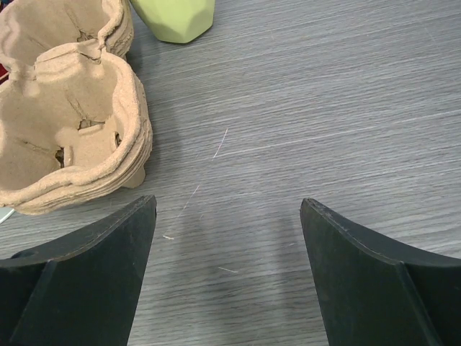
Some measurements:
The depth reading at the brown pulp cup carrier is 21.9 cm.
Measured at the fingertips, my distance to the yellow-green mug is 18.7 cm.
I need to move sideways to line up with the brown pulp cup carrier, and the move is 12.0 cm left.
